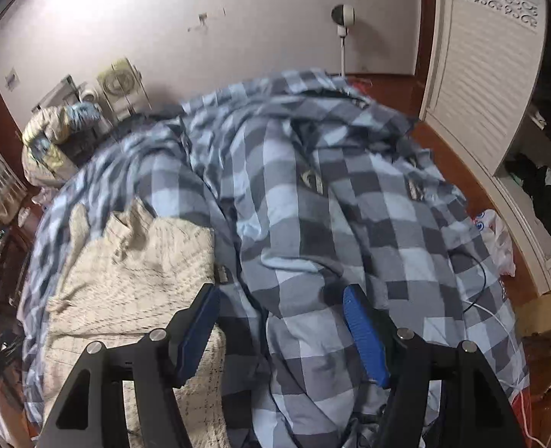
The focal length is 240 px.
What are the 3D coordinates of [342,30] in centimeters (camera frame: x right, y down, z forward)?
(62.0, -185.4, 158.7)

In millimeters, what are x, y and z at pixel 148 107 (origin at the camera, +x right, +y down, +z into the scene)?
(-1231, -1117, 1808)

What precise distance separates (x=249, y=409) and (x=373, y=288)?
1.032 feet

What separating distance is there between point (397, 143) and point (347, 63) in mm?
2082

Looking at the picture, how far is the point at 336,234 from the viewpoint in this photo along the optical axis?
0.422 meters

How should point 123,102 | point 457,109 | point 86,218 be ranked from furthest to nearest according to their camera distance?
point 123,102 → point 457,109 → point 86,218

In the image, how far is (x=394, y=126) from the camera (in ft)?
2.084

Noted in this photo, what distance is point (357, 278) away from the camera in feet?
1.261

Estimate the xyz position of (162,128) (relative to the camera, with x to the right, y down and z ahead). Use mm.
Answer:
(-412, -347, 728)

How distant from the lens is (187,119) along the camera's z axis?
2.827ft

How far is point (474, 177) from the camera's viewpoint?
1.175 m

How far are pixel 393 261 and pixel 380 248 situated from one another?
0.041 meters

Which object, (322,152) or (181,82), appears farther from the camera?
(181,82)

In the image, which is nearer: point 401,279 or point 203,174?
point 401,279

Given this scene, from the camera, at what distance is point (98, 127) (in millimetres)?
1833

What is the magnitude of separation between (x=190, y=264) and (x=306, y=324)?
234mm

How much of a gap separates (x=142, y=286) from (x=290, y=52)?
7.982ft

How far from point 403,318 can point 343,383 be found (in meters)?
0.166

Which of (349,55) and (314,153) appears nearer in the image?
(314,153)

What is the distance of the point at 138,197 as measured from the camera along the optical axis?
511 millimetres

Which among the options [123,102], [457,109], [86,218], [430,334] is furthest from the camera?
[123,102]

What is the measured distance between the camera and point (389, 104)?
1820 mm

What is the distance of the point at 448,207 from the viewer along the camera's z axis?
56.0cm
